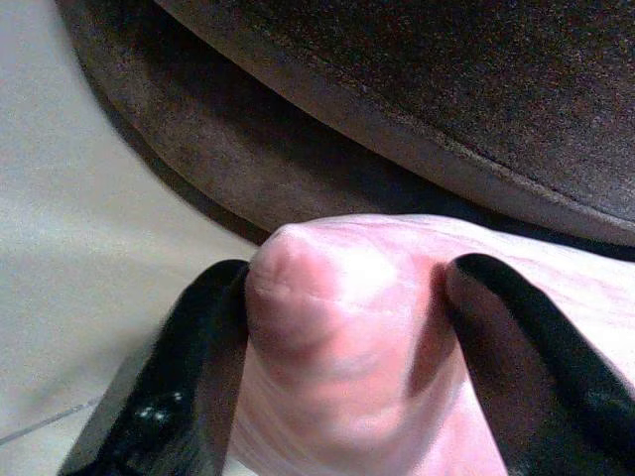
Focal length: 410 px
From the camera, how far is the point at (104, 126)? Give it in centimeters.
About 32.4 centimeters from the camera.
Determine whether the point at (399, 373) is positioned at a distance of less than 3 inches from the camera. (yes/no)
No.
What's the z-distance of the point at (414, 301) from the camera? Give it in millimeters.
Around 91 millimeters.
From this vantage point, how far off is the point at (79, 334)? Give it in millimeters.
I'd estimate 261 millimeters.
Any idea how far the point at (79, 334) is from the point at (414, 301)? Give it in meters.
They're about 0.251 meters apart.
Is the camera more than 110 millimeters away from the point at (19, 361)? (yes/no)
Yes.
